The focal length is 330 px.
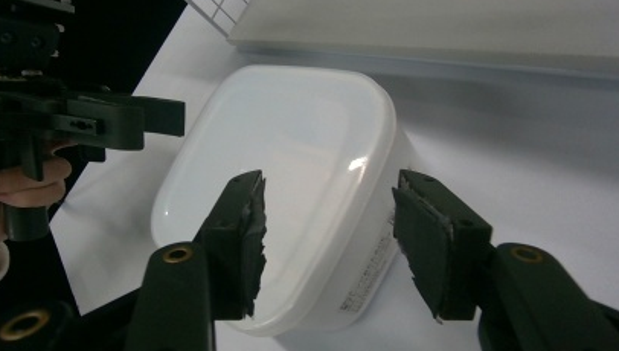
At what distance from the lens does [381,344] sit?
15.5cm

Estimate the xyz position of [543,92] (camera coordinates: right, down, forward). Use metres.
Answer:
(0.110, -0.039, 0.157)

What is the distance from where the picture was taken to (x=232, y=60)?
33.7 centimetres

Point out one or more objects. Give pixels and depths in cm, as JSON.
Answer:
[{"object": "container", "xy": [301, 170], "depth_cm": 13.5}]

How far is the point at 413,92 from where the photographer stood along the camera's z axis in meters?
0.198

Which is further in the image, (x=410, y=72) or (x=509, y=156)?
(x=410, y=72)

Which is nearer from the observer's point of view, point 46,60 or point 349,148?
point 349,148

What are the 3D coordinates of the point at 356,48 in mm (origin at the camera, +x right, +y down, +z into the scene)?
(31, -85, 223)

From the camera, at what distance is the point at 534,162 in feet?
0.485

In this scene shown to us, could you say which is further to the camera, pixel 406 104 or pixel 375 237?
pixel 406 104

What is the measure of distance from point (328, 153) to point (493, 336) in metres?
0.081

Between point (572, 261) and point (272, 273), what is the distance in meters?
0.115

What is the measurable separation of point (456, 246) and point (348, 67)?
191mm

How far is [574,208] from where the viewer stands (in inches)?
5.27

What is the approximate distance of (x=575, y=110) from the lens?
0.480ft

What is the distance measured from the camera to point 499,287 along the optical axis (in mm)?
65

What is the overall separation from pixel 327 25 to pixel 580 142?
0.572 feet

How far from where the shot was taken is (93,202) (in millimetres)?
395
